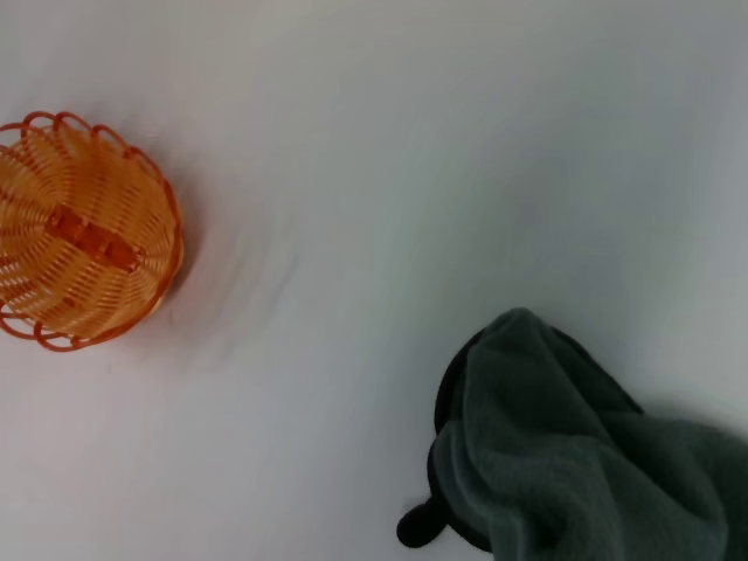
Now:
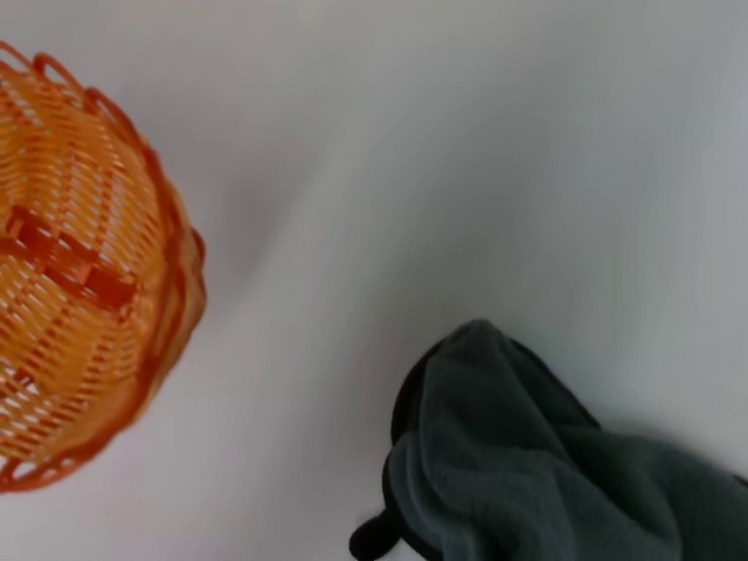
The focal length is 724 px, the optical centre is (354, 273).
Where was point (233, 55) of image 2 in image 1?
[269, 57]
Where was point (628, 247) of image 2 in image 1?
[666, 232]
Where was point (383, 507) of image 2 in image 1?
[429, 495]
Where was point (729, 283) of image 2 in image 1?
out of view
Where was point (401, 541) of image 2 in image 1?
[447, 528]
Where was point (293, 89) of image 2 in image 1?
[329, 88]
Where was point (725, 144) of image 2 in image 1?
out of view
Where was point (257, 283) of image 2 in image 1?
[299, 278]
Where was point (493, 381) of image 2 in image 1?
[535, 369]
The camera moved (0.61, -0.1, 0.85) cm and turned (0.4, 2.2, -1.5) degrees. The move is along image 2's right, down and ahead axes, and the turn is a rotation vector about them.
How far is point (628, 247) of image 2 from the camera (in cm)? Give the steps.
Same point in image 1: (666, 232)
Lens distortion: small
With the camera's turn undone = (666, 232) rotated by (-0.4, -2.2, 1.5) degrees = (634, 245)
Disparity in x = 634 − 628 = 6 px, too small to triangulate
Depth by eye ≈ 36.7 cm
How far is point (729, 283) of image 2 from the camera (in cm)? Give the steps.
Same point in image 1: out of view, so can't triangulate
Depth by eye ≈ 36.0 cm
